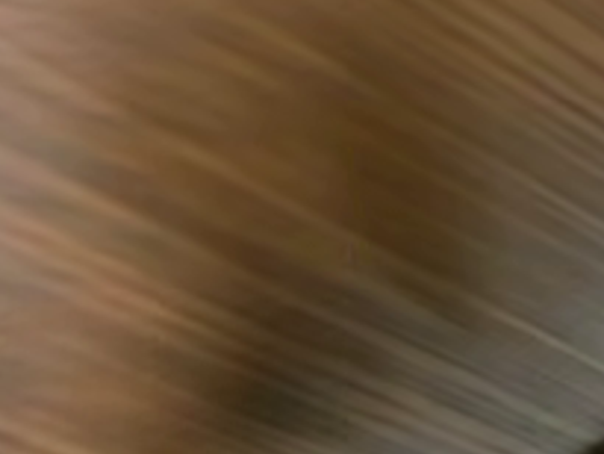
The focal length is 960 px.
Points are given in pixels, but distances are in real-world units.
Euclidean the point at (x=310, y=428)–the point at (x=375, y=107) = 0.04 m
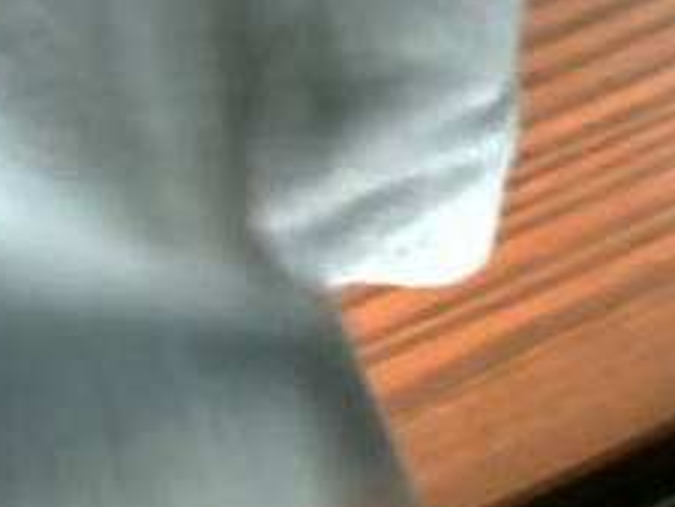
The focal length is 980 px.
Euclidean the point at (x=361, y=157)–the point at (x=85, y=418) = 0.08 m
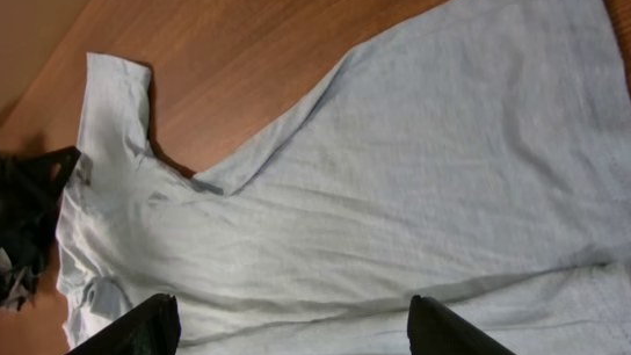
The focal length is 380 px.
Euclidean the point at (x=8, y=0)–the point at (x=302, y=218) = 0.49 m
